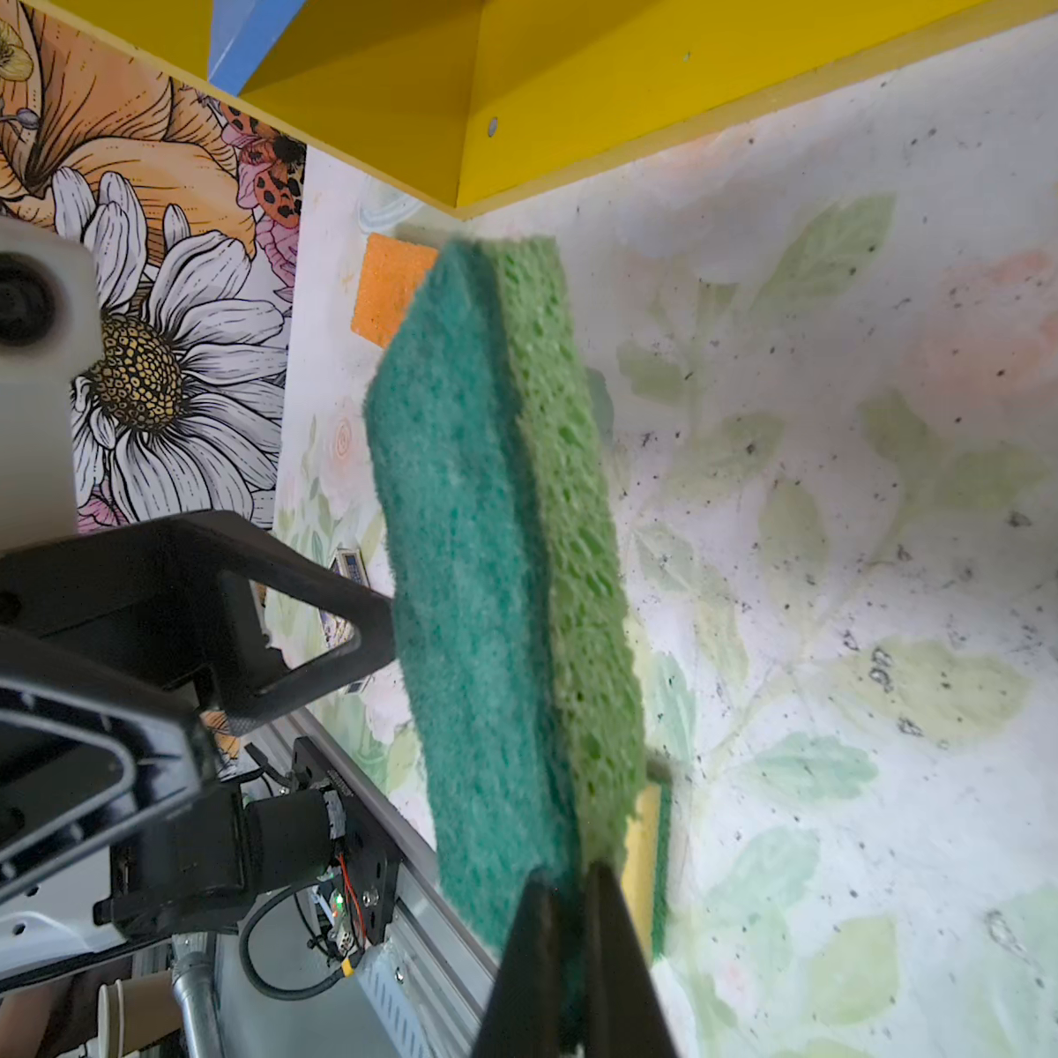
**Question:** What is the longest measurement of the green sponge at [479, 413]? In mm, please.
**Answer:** 92 millimetres

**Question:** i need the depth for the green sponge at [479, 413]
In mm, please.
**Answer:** 94 millimetres

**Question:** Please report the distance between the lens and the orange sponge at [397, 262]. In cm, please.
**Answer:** 39.9 centimetres

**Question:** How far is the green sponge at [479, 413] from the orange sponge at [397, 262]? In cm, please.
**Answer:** 36.2 centimetres

